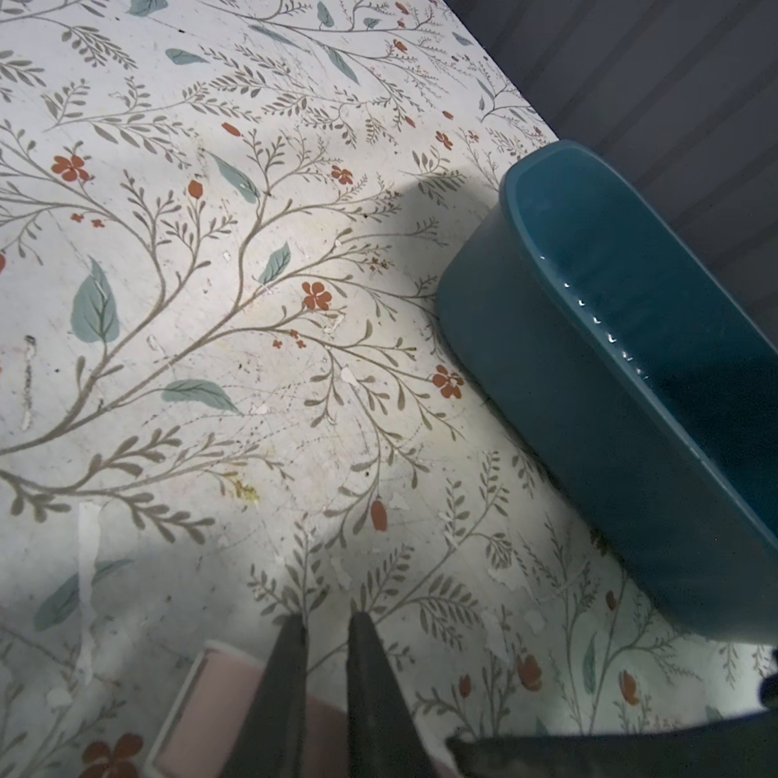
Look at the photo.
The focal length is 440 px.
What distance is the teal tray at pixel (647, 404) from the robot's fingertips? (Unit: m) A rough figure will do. about 0.14 metres
